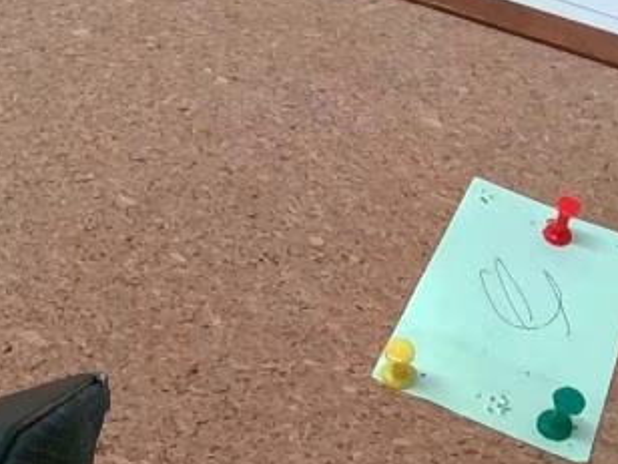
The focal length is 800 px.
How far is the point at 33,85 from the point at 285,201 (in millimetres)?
93

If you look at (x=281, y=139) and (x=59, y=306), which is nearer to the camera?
(x=59, y=306)

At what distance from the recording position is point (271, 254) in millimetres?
205

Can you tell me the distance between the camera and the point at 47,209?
0.21 metres

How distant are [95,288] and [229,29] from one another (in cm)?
12.3

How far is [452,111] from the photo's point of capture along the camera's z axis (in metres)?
0.25

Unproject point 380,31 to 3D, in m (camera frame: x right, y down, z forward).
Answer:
(0.025, -0.069, 0.284)

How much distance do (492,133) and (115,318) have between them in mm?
129

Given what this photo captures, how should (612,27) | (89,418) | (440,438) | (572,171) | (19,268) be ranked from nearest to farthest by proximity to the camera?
(89,418), (440,438), (19,268), (572,171), (612,27)

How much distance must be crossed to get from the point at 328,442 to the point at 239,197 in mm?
79

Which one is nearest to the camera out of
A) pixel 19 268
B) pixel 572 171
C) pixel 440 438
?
pixel 440 438

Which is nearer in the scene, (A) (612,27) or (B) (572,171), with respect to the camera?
(B) (572,171)

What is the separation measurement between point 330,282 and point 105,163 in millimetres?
75

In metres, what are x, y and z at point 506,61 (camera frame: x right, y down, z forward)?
(0.067, -0.057, 0.276)

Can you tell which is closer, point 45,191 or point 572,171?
point 45,191

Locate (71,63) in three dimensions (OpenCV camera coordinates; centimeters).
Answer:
(-7.6, -5.4, 25.9)

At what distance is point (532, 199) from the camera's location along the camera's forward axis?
0.741 ft

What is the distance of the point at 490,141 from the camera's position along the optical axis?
0.24 m

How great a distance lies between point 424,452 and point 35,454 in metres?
0.11

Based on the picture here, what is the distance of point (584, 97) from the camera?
26.4 centimetres

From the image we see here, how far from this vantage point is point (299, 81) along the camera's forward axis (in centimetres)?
25.9

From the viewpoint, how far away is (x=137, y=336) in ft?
0.60

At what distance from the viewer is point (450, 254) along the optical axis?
20.8 centimetres
